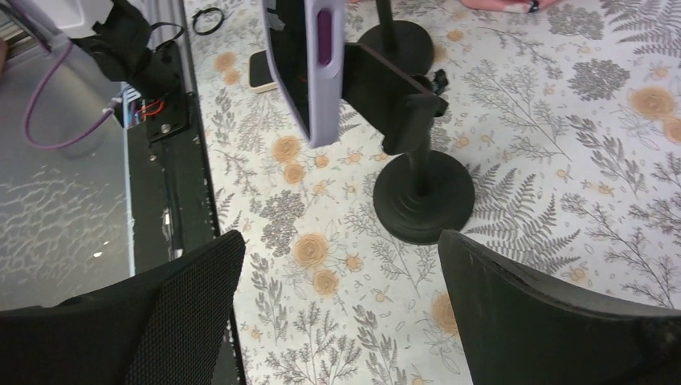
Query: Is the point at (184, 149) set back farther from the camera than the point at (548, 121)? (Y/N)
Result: Y
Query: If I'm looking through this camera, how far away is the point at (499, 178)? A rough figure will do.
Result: 0.39 m
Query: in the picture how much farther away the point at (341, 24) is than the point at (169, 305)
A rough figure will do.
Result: 0.02 m
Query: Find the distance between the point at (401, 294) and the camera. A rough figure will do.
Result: 0.37 m
